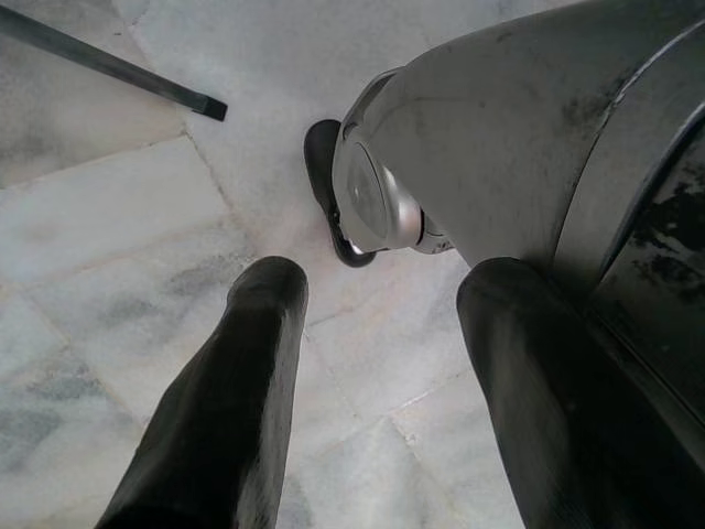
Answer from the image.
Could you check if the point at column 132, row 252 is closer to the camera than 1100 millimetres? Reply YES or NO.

YES

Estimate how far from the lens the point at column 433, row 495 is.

697 millimetres

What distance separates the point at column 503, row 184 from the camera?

104 millimetres

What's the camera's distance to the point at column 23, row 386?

563 millimetres

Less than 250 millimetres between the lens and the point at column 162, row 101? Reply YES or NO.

NO

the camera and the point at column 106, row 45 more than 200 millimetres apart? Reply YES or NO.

YES

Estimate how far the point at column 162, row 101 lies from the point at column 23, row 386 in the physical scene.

407 millimetres

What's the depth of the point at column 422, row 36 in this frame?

516 millimetres

